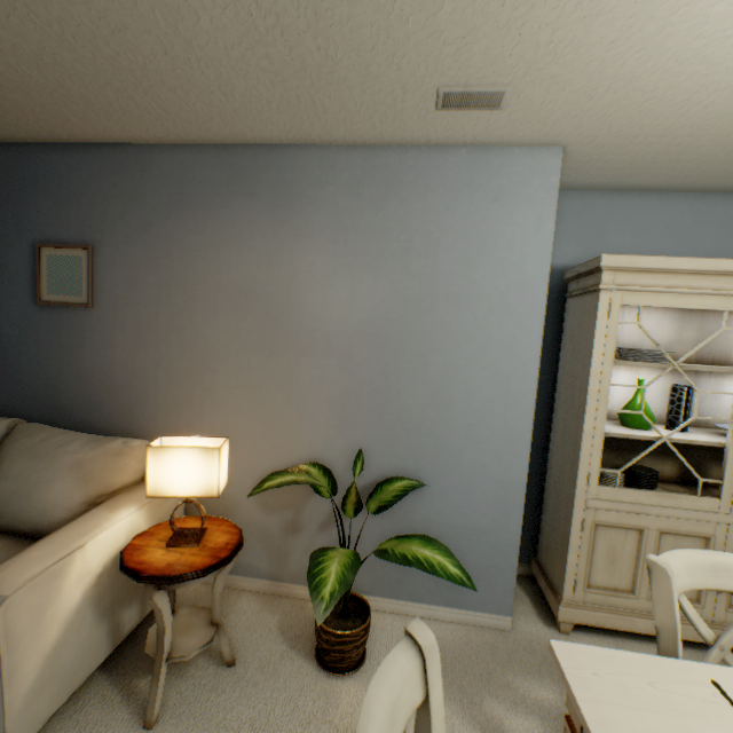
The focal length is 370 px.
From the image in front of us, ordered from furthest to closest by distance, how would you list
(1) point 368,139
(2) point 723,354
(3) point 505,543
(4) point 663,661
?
(2) point 723,354
(3) point 505,543
(1) point 368,139
(4) point 663,661

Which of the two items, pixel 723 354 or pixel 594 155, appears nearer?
pixel 594 155

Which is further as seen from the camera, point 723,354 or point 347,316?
point 723,354

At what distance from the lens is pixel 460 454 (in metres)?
1.94

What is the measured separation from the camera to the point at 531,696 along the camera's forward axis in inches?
63.8

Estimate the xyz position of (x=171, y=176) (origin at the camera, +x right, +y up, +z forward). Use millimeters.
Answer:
(-1071, 1039, 2010)

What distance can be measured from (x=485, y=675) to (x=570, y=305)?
6.40 ft

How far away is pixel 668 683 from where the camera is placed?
0.87m

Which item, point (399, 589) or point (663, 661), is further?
point (399, 589)

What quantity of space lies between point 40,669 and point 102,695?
397 mm

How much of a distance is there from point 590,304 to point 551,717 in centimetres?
187

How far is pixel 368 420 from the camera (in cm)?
199

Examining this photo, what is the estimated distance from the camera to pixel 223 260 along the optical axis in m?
2.01

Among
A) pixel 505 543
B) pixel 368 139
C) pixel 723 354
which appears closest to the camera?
pixel 368 139

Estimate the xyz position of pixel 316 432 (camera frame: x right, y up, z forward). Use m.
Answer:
(-0.28, -0.36, 2.03)

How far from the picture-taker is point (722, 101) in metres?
1.38

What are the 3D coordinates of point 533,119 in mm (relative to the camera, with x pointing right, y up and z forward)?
(712, 1054, 1565)

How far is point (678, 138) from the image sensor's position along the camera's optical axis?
163cm

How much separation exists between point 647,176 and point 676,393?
1.20m

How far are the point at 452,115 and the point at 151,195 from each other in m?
1.63

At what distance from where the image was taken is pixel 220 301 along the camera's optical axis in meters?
2.04

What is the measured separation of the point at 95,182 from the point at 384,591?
2.82 meters

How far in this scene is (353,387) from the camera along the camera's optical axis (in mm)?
1983
